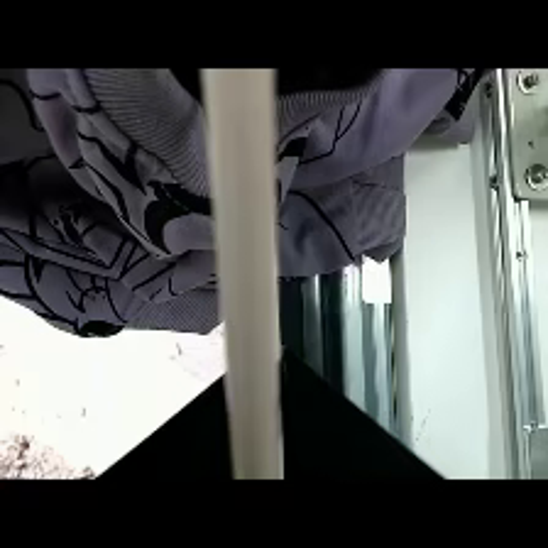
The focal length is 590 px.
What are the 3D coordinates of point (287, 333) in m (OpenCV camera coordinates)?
(0.020, 0.031, 0.365)

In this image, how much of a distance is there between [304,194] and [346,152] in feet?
0.134

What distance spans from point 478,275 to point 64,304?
0.915 feet

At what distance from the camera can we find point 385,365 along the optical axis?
1.262ft

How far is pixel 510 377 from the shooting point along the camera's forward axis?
1.347 ft

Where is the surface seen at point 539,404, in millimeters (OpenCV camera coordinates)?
(199, 85, 413)

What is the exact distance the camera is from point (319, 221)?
0.349 metres

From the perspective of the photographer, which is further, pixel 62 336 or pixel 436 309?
pixel 436 309

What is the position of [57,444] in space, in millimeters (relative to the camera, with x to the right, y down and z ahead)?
(-102, 82, 301)

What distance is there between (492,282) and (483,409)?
8.9 cm

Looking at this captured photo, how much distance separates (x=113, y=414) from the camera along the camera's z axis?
312 millimetres

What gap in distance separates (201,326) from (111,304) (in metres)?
0.055

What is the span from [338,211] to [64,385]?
182mm

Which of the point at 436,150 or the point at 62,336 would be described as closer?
the point at 62,336

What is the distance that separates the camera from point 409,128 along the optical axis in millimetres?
316

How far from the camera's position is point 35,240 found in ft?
0.931

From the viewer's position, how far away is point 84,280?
0.968 feet

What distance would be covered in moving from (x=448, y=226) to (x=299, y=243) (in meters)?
0.124

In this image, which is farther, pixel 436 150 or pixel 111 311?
pixel 436 150

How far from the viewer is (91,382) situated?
0.310 meters

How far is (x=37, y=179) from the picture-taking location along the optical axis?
276 mm
